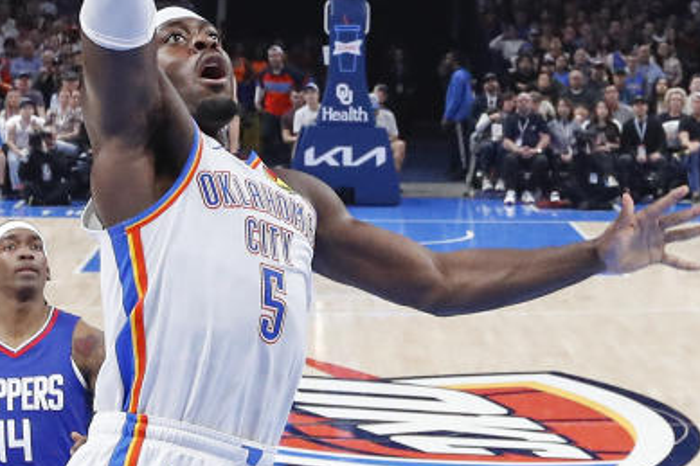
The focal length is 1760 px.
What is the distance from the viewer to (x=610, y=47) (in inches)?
890

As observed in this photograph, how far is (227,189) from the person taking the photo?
2.83 m

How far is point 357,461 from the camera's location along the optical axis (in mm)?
8161

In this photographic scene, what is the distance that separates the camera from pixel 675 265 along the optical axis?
3192mm

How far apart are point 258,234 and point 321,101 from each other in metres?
15.8

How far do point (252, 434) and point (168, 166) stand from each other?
0.45m

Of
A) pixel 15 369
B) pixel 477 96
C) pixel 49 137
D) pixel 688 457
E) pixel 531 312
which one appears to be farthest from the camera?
pixel 477 96

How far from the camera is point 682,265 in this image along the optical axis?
303cm

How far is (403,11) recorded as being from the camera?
26587 millimetres

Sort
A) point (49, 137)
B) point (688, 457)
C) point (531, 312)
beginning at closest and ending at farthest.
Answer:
point (688, 457)
point (531, 312)
point (49, 137)

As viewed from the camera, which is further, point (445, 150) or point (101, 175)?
point (445, 150)

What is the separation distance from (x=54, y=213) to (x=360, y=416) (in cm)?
947

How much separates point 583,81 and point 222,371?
16.9 metres

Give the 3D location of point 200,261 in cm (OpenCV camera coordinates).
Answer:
(-23, 4, 277)

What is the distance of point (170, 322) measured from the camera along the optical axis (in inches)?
109

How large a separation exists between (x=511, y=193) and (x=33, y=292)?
1416 cm

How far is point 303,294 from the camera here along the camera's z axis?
9.65 feet

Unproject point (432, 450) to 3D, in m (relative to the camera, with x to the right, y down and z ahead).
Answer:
(0.39, 1.02, 8.37)

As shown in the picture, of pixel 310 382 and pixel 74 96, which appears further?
pixel 74 96

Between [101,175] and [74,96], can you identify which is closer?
[101,175]

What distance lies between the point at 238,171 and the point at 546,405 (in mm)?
6560

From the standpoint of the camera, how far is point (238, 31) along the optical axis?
86.0 feet

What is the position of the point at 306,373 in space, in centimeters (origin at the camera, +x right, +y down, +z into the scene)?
(-24, 78, 990)
